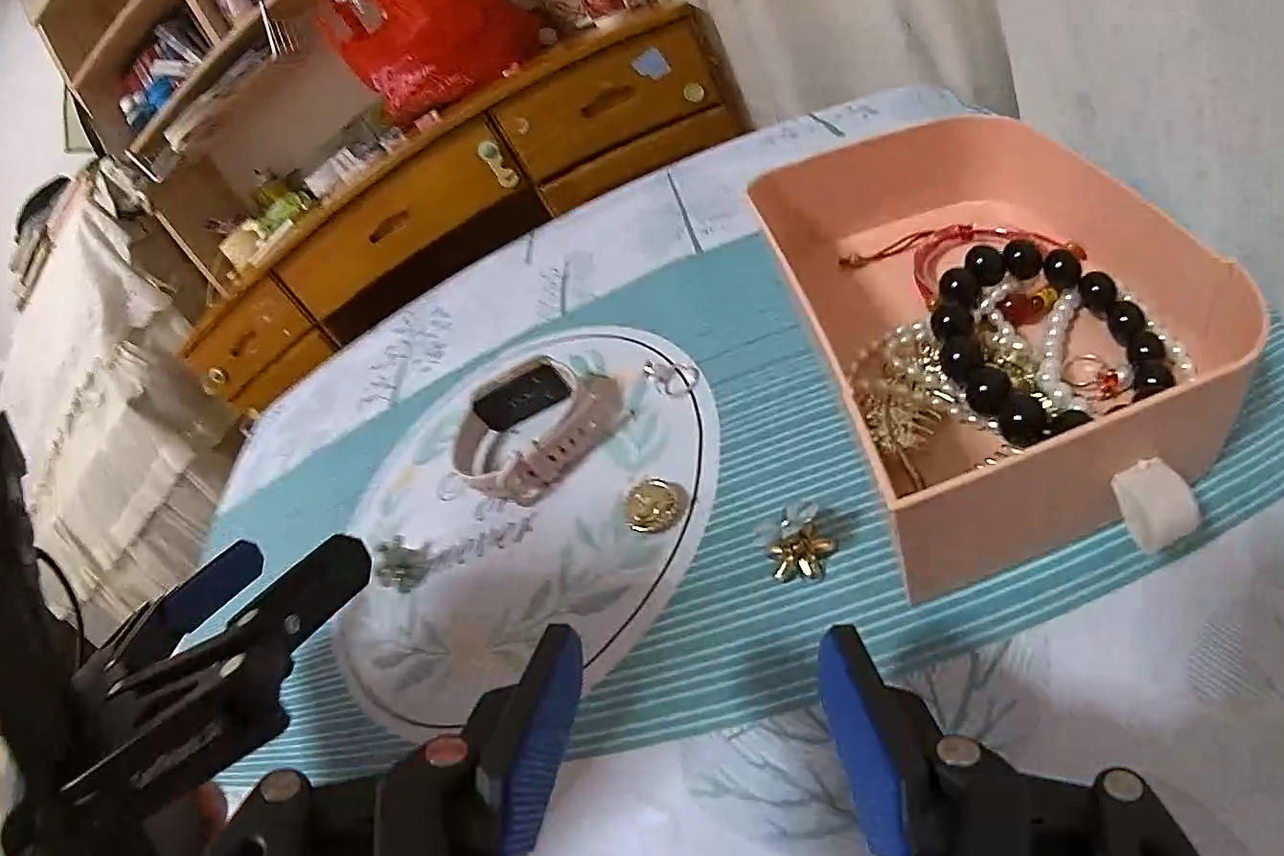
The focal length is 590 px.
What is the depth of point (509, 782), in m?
0.07
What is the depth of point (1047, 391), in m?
0.15
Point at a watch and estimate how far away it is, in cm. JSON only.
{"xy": [535, 384], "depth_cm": 24.6}
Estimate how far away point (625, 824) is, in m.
0.14
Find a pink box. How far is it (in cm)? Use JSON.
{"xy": [987, 173], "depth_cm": 21.8}
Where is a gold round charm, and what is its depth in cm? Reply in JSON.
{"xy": [657, 501], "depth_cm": 19.6}
